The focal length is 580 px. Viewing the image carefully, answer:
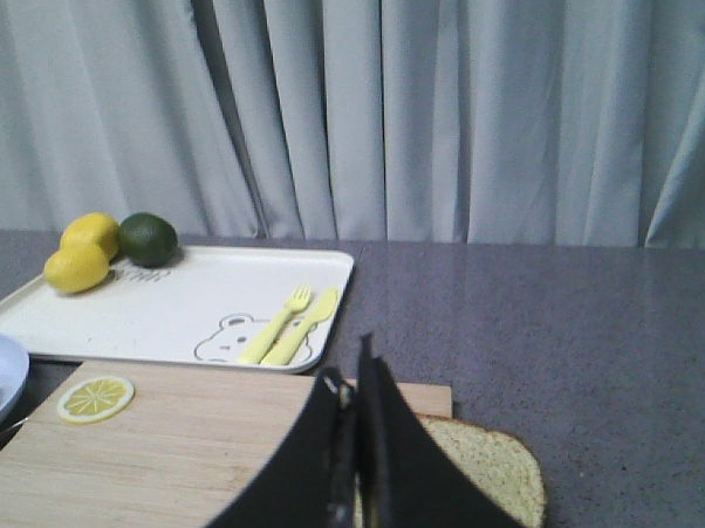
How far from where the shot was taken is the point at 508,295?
65.9 centimetres

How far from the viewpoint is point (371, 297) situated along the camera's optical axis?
664mm

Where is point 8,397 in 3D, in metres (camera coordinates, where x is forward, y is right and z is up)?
(0.497, -0.295, -0.114)

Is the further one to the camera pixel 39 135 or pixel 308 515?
pixel 39 135

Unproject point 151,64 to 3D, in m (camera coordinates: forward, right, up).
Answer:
(0.762, -0.267, 0.265)

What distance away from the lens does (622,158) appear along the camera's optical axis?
73.0 cm

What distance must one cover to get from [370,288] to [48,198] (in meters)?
0.55

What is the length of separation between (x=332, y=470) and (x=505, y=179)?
73.3cm

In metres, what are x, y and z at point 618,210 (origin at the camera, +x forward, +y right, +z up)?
(0.759, 0.346, 0.070)

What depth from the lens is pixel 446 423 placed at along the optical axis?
0.41 m

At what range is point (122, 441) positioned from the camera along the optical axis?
16.98 inches

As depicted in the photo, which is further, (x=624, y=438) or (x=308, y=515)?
(x=624, y=438)

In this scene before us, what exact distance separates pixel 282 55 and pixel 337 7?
0.09 meters

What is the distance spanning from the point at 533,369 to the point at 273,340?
246 mm

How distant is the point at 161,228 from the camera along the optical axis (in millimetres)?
730

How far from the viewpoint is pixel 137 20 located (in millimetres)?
737

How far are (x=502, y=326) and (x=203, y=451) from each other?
0.33m

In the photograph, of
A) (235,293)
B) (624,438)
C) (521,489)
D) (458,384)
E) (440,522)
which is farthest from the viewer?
(235,293)

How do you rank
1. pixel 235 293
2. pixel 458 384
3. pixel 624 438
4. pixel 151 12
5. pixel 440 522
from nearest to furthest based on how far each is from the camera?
pixel 440 522 < pixel 624 438 < pixel 458 384 < pixel 235 293 < pixel 151 12

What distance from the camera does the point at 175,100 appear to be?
2.608ft

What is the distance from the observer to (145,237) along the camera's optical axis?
0.72 m

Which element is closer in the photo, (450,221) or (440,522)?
(440,522)

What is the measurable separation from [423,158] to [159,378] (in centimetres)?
45.2
